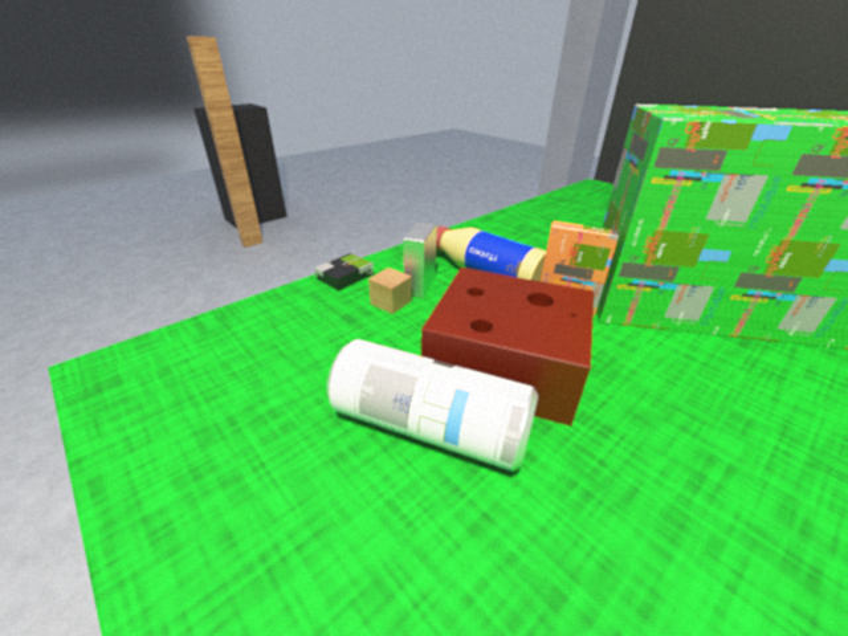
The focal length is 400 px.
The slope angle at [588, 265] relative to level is 90°.
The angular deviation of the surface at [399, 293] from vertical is 1°.
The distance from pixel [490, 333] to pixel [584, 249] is 0.153 metres.
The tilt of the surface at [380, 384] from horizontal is 42°.
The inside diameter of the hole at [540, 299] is 0.021 metres.
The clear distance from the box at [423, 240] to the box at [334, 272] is 0.049 metres.
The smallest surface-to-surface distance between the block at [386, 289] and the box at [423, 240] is 0.005 metres.
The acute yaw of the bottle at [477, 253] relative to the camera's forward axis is 49°.
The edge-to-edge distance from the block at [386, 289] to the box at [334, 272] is 0.042 metres.
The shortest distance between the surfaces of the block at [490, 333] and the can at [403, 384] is 0.009 metres.
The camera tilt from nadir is 55°.
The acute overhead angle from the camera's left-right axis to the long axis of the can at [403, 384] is 22°.
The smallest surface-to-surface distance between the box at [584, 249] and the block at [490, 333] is 0.052 metres.
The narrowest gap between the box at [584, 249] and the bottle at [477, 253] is 0.006 metres.
